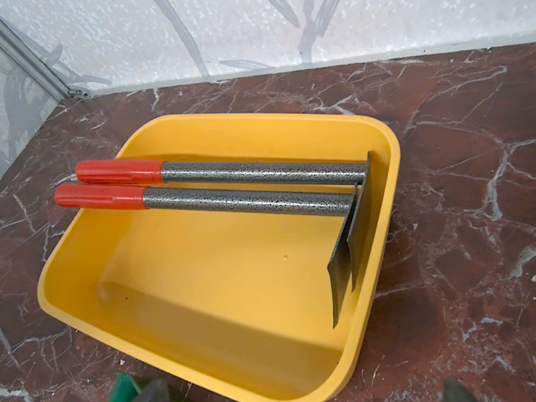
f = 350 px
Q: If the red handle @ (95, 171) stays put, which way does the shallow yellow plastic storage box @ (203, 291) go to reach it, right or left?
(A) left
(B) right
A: A
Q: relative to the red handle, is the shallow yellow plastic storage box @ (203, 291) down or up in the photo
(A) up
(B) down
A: B
